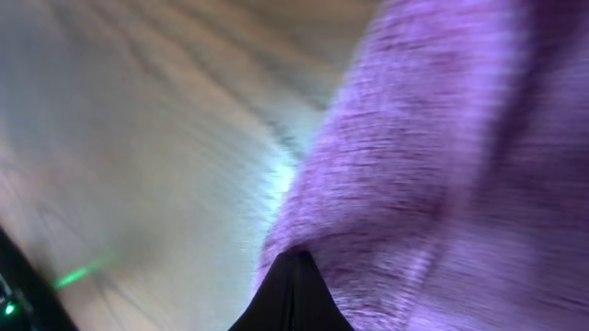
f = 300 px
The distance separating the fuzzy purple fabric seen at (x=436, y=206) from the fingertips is 2in.
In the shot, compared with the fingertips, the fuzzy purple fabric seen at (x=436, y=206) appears higher.
